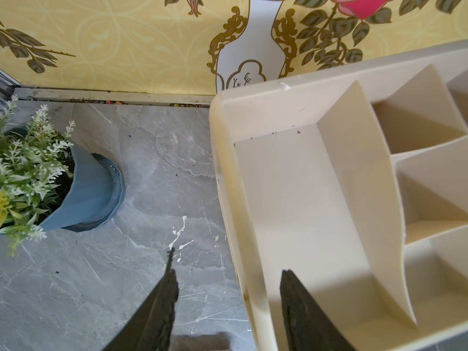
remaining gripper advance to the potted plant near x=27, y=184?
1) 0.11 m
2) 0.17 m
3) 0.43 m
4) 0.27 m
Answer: 1
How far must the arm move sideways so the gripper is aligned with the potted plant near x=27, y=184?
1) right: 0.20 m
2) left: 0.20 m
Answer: 2
